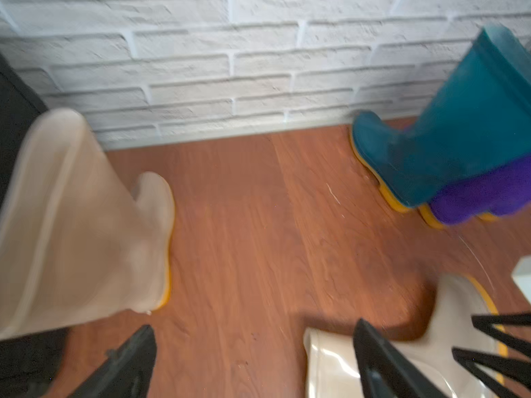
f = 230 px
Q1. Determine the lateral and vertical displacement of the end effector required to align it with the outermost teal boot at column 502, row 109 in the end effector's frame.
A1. The sideways and vertical offset from the gripper's axis to the outermost teal boot at column 502, row 109 is 33 cm to the right and 5 cm up.

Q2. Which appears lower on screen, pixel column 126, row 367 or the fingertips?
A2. Pixel column 126, row 367 is lower in the camera image.

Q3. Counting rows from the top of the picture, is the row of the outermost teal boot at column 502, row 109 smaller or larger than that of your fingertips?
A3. The row number is smaller for the outermost teal boot at column 502, row 109.

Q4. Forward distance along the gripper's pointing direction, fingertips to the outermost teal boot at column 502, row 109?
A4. The approach depth from the fingertips to the outermost teal boot at column 502, row 109 is about 27 cm.

